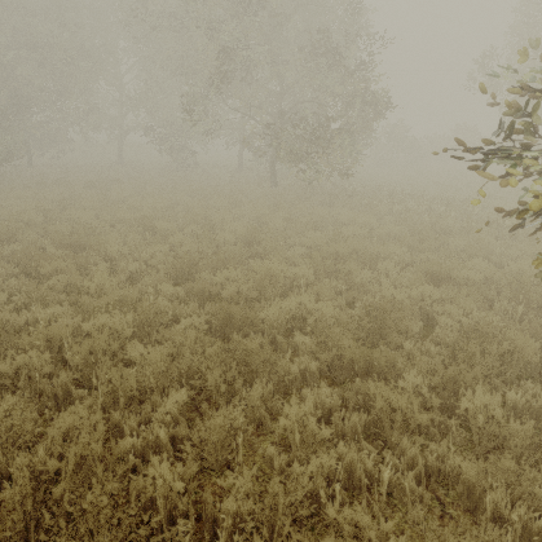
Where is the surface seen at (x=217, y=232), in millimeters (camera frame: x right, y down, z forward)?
(-1449, -1117, 11309)

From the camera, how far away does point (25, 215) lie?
39.2 ft

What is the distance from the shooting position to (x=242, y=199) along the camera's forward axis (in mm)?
16355

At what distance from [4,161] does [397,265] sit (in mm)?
19477

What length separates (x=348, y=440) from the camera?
4.28m

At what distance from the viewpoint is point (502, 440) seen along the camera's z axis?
162 inches

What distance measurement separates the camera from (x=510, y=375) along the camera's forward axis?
215 inches

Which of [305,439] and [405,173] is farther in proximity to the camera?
[405,173]

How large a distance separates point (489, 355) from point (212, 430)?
3717 mm

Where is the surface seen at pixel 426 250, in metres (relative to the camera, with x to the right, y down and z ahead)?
(3.70, -0.54, 9.81)

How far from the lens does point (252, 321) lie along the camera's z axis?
633 cm

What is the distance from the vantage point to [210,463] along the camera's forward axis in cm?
410

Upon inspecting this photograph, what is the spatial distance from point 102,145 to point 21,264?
3058cm

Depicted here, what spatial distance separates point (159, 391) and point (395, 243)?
692cm

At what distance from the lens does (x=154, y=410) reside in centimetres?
462

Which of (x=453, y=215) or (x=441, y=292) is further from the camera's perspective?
(x=453, y=215)

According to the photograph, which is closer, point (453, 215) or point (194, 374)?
point (194, 374)

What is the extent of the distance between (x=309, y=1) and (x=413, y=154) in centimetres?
1523

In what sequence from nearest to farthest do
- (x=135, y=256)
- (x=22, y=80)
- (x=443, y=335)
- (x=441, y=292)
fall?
1. (x=443, y=335)
2. (x=441, y=292)
3. (x=135, y=256)
4. (x=22, y=80)

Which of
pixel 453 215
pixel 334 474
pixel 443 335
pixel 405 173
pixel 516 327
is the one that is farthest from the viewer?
pixel 405 173

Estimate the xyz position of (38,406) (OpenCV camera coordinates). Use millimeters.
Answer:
(-2675, 1528, 4974)

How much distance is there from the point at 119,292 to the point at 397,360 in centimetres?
415

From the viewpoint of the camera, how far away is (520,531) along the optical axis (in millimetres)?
3182
